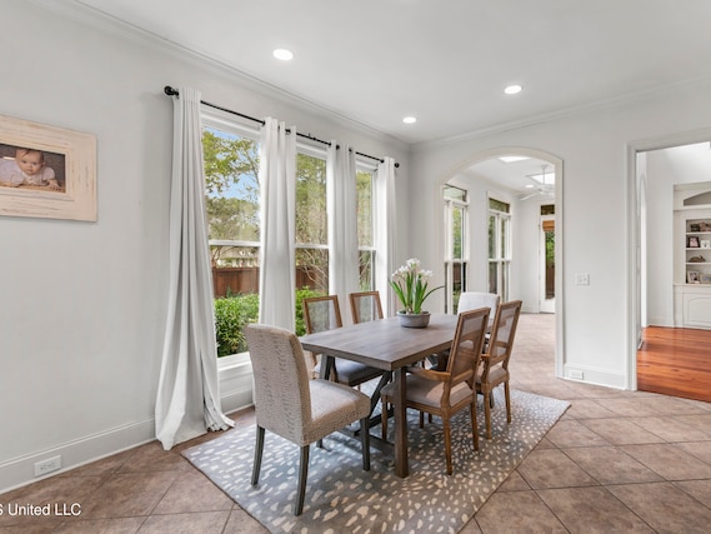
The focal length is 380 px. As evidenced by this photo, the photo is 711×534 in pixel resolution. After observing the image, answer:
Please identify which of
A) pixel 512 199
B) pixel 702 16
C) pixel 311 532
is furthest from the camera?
pixel 512 199

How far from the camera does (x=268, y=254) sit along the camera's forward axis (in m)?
3.35

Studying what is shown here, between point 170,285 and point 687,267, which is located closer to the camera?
point 170,285

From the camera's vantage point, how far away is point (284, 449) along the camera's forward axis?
2627mm

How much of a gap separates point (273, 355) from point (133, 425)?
58.8 inches

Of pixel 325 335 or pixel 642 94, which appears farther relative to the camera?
pixel 642 94

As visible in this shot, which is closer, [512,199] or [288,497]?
[288,497]

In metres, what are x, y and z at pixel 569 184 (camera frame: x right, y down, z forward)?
(2.30, -0.88, 3.95)

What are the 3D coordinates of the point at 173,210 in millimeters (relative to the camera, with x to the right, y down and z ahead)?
(-1341, -415, 2846)

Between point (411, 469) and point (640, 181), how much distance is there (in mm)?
6601

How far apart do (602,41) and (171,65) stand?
126 inches

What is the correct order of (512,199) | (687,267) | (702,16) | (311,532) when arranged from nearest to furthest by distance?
(311,532), (702,16), (687,267), (512,199)

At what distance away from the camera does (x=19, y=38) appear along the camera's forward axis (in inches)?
89.7

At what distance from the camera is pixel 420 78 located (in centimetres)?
331

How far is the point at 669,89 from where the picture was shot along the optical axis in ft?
11.0

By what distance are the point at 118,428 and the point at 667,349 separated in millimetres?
6590

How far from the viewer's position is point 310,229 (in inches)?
158

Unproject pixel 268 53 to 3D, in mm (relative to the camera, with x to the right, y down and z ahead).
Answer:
(-670, -1651, 2946)

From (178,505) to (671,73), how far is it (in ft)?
15.9

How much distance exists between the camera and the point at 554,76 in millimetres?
3219

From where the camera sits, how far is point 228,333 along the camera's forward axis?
3.40m

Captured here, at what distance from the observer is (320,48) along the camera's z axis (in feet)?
9.36

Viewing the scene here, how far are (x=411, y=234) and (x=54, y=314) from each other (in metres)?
4.05
